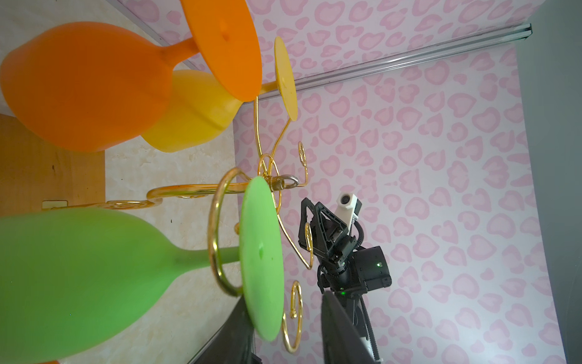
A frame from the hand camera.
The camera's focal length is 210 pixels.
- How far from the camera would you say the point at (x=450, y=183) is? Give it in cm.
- 68.5 cm
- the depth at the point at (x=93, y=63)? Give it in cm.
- 13.2 cm
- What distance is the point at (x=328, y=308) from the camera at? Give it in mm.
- 82 mm
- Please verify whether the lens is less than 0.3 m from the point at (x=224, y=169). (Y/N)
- N
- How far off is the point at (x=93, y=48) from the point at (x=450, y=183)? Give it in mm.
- 849 mm
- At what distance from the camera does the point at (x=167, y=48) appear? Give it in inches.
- 5.3 in
